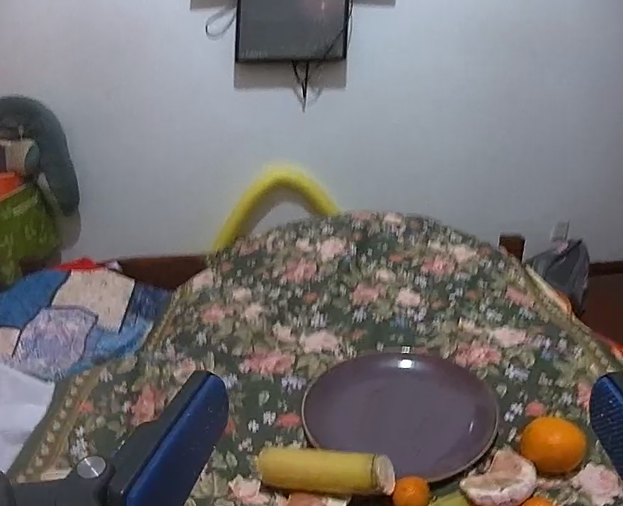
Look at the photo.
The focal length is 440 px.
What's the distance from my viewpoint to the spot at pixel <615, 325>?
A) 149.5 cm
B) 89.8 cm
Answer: A)
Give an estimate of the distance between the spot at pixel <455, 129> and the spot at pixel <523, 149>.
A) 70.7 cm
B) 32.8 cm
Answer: B)
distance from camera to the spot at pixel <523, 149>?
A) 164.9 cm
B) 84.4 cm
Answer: A)
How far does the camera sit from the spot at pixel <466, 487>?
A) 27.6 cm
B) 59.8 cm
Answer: A)
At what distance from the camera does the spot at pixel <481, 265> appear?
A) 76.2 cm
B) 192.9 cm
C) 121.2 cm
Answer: A)
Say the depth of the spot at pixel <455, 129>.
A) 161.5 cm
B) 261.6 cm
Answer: A)
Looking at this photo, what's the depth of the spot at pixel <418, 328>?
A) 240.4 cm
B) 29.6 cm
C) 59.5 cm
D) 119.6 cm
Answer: C)
